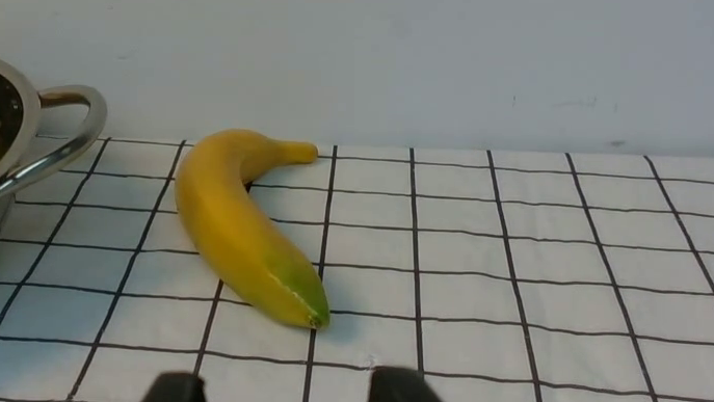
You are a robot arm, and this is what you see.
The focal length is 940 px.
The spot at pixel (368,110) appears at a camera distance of 592 millimetres.
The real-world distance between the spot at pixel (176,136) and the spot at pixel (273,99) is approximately 69 millimetres.
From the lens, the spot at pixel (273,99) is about 587 millimetres away.
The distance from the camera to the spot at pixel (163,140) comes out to 596 millimetres.
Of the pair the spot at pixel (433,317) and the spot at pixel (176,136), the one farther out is the spot at pixel (176,136).
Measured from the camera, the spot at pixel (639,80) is 588 millimetres away.
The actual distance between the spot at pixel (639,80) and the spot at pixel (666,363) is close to 217 millimetres.
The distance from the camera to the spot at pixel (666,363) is 428 millimetres.
